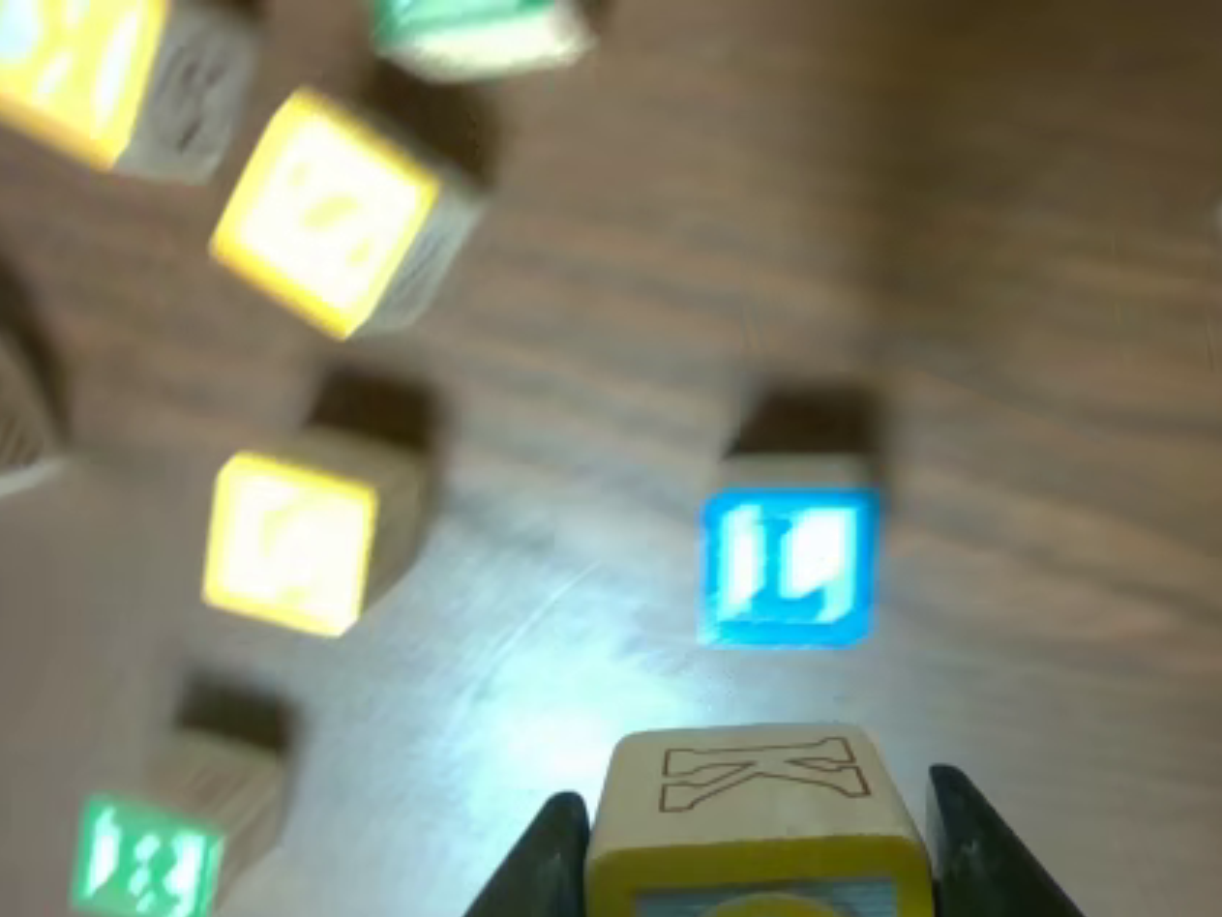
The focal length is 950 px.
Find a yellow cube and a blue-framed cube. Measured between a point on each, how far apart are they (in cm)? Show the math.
Yellow cube: at (756, 857), depth ≈ 7.8 cm
Blue-framed cube: at (788, 538), depth ≈ 17.5 cm
Offset across the image ≈ 2.6 cm
Depth offset = 17.5 - 7.8 = 9.7 cm
Total distance = √(offset across the image² + depth offset²) = √(2.6² + 9.7²) = 10.0 cm
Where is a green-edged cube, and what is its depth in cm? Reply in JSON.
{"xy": [544, 44], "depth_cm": 17.1}
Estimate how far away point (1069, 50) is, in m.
0.178
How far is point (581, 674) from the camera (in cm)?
21.8
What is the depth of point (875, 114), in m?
0.183
